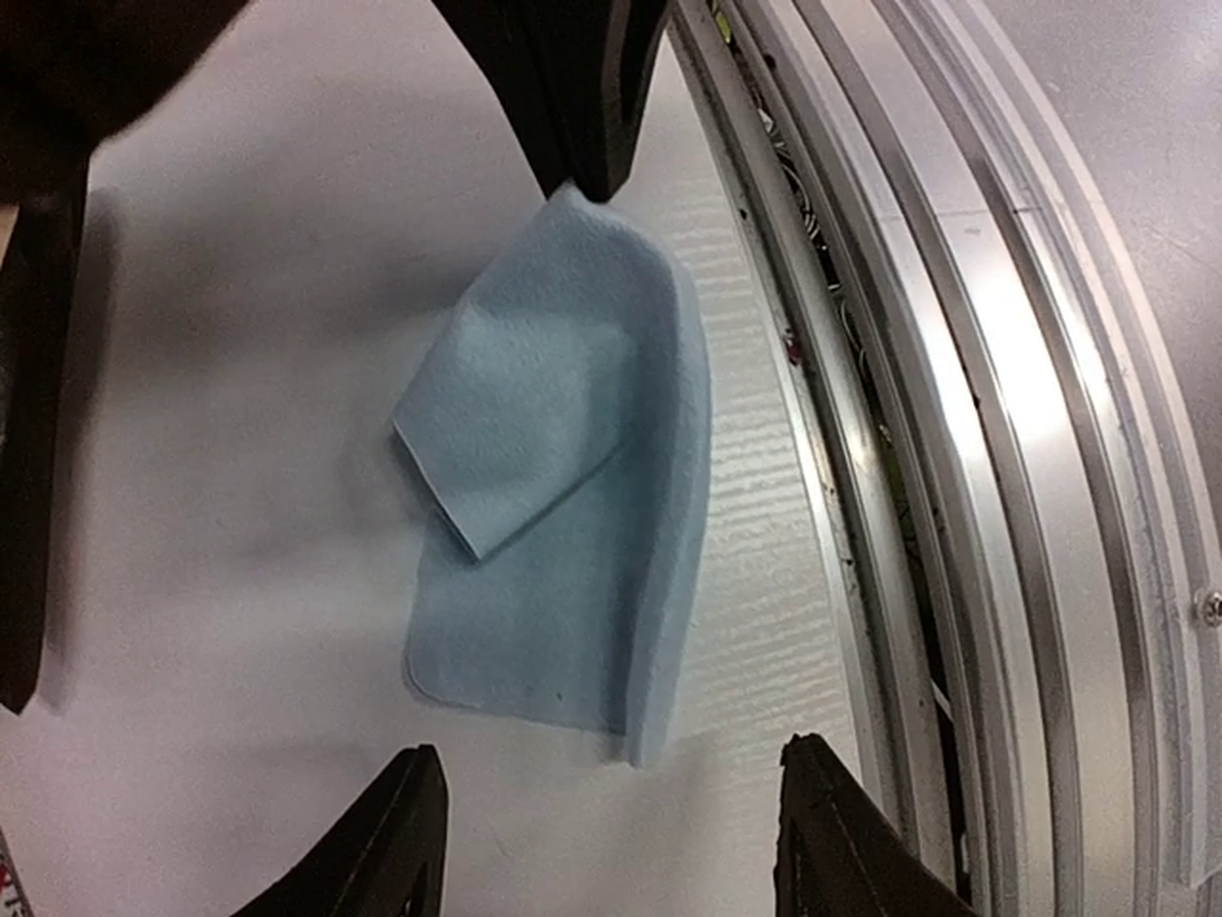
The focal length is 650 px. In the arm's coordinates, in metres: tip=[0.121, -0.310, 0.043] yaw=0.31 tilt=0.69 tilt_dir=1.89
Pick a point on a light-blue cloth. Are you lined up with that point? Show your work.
Light-blue cloth: at (554, 415)
Going straight down, the gripper lands at: (594, 737)
Gap right in the image ≈ -0.008 m
Gap up in the image ≈ 0.070 m
Image right, in the arm's axes = (cos(yaw), sin(yaw)) = (cos(0.31), sin(0.31)) = (0.952, 0.305)
Image up, in the arm's axes = (-sin(yaw), cos(yaw)) = (-0.305, 0.952)
Move = gap right × image right + gap up × image up = -0.008 × (0.952, 0.305) + 0.070 × (-0.305, 0.952) = (-0.029, 0.064) m
New position = tip + move = (0.121, -0.310) + (-0.029, 0.064) = (0.092, -0.246) m
Length of the move = √((-0.029)² + 0.064²) = 0.070 m
Lined up (within 0.02 m)? 0.070 ≥ 0.02, so no
